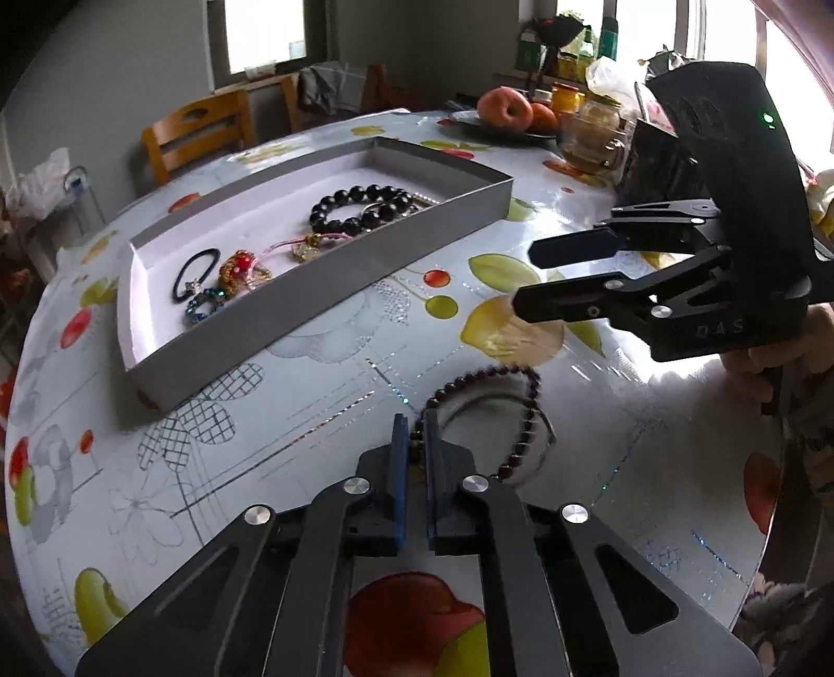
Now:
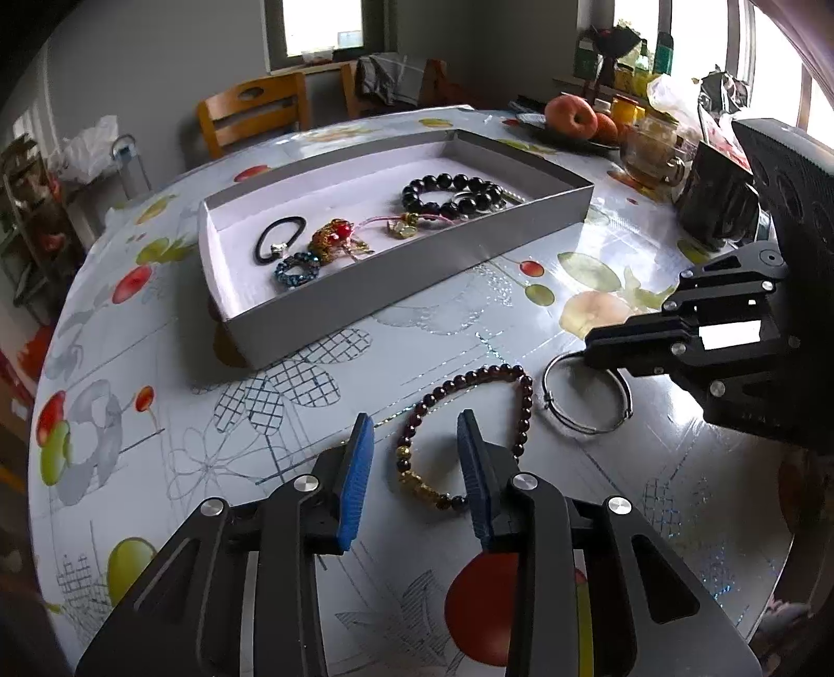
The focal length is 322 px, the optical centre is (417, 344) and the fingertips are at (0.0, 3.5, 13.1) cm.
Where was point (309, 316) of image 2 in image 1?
[206, 354]
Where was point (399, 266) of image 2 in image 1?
[290, 293]
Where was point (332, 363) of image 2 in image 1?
[229, 399]
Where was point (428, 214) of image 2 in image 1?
[331, 233]
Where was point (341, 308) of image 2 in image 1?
[236, 343]
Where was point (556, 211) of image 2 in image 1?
[468, 212]
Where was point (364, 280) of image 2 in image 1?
[256, 312]
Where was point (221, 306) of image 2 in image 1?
[128, 354]
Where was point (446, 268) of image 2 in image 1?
[341, 289]
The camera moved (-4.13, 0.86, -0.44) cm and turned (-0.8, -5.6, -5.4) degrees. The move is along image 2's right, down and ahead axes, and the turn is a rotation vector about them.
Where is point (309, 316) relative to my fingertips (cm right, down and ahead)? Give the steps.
In image 1: (206, 354)
Lens distortion: too large to triangulate
Depth by eye ≈ 14.4 cm
Right of the camera ≈ -5.1 cm
Down from the camera ≈ -1.3 cm
From the fingertips = (right, down, depth) - fingertips = (-5.1, -1.3, 14.4) - (0.0, 3.5, 13.1) = (-5.1, -4.8, 1.3) cm
Between the fingers? no
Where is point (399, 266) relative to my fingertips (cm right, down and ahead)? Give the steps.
In image 1: (290, 293)
Lens distortion: too large to triangulate
Depth by eye ≈ 15.7 cm
Right of the camera = (x - centre x) * depth / focal length = (399 - 417) * 15.7 / 322 = -0.9 cm
Down from the camera = (y - centre y) * depth / focal length = (266 - 344) * 15.7 / 322 = -3.8 cm
From the fingertips = (right, down, depth) - fingertips = (-0.9, -3.8, 15.7) - (0.0, 3.5, 13.1) = (-0.9, -7.3, 2.6) cm
Between the fingers? no
